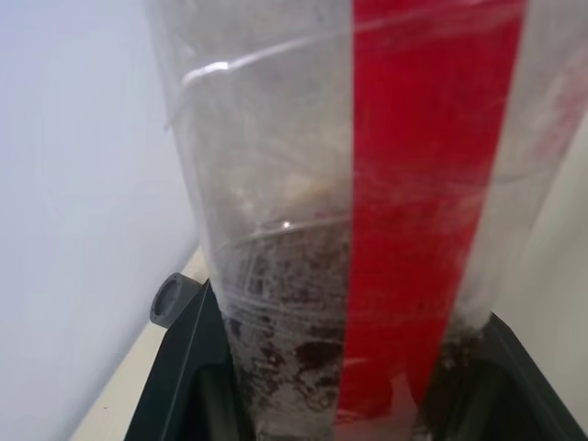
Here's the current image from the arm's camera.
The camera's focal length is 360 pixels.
From the look of it, point (388, 105) is 10.3 centimetres from the camera.
Taking depth into account, point (295, 414) and point (388, 105) are 8.2 centimetres apart.
In camera coordinates, point (242, 393) has a depth of 6.3 centimetres.
